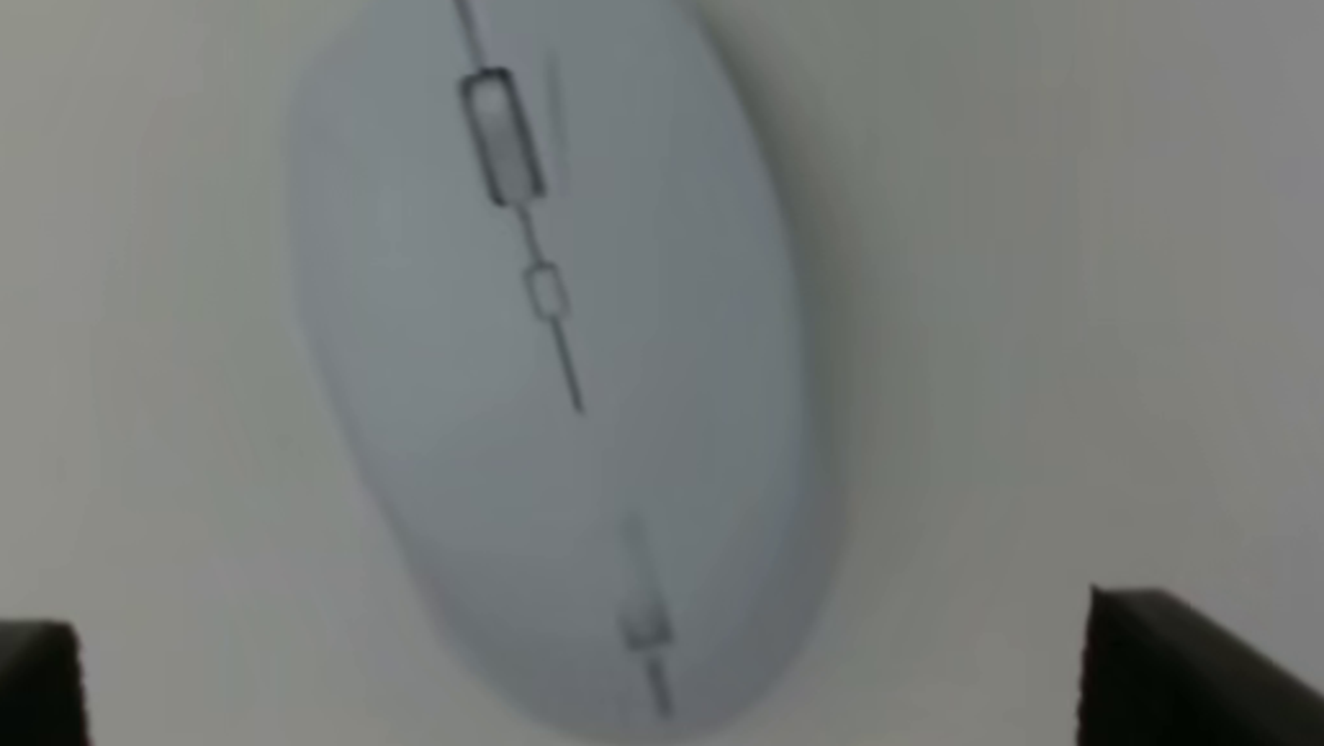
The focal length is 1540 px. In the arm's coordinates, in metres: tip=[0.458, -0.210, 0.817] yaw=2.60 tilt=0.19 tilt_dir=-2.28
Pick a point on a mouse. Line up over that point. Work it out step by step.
Mouse: at (548, 343)
Spot straight below the gripper: (545, 428)
Gap right in the image ≈ 0.001 m
Gap up in the image ≈ 0.010 m
Image right, in the arm's axes = (cos(yaw), sin(yaw)) = (cos(2.60), sin(2.60)) = (-0.857, 0.516)
Image up, in the arm's axes = (-sin(yaw), cos(yaw)) = (-0.516, -0.857)
Move = gap right × image right + gap up × image up = 0.001 × (-0.857, 0.516) + 0.010 × (-0.516, -0.857) = (-0.006, -0.008) m
Target = tip + move = (0.458, -0.210) + (-0.006, -0.008) = (0.452, -0.218) m
Length of the move = √((-0.006)² + (-0.008)²) = 0.010 m
Lined up already (within 0.02 m)? 0.010 < 0.02, so yes
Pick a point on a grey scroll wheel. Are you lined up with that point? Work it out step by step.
Grey scroll wheel: at (494, 142)
Spot straight below the gripper: (545, 428)
Gap right in the image ≈ -0.005 m
Gap up in the image ≈ 0.033 m
Image right, in the arm's axes = (cos(yaw), sin(yaw)) = (cos(2.60), sin(2.60)) = (-0.857, 0.516)
Image up, in the arm's axes = (-sin(yaw), cos(yaw)) = (-0.516, -0.857)
Move = gap right × image right + gap up × image up = -0.005 × (-0.857, 0.516) + 0.033 × (-0.516, -0.857) = (-0.013, -0.031) m
Target = tip + move = (0.458, -0.210) + (-0.013, -0.031) = (0.445, -0.241) m
Length of the move = √((-0.013)² + (-0.031)²) = 0.034 m
Lined up (within 0.02 m)? 0.034 ≥ 0.02, so no
